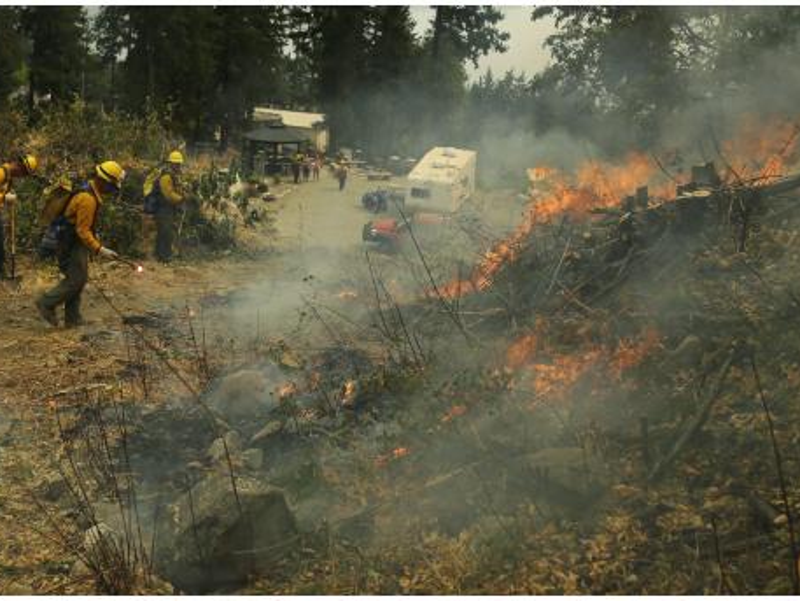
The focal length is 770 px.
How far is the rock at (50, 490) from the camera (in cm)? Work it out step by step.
Edges: (35, 489), (68, 489)
Real size ≈ 24.7 cm
Size in pixels = 68 - 35 = 33 px
Depth = focal length · real size / size in pixels = 770 · 24.7 / 33 = 576.3 cm
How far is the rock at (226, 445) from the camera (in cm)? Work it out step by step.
Edges: (206, 449), (241, 449)
Real size ≈ 28.8 cm
Size in pixels = 241 - 206 = 35 px
Depth = focal length · real size / size in pixels = 770 · 28.8 / 35 = 633.6 cm
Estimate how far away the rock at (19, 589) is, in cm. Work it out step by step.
Edges: (0, 592), (35, 592)
Real size ≈ 20.8 cm
Size in pixels = 35 - 0 = 35 px
Depth = focal length · real size / size in pixels = 770 · 20.8 / 35 = 457.6 cm
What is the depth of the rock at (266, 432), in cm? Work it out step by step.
Edges: (250, 441), (282, 422)
Real size ≈ 30.6 cm
Size in pixels = √((282 - 250)² + (441 - 422)²) = 37 px
Depth = focal length · real size / size in pixels = 770 · 30.6 / 37 = 636.8 cm
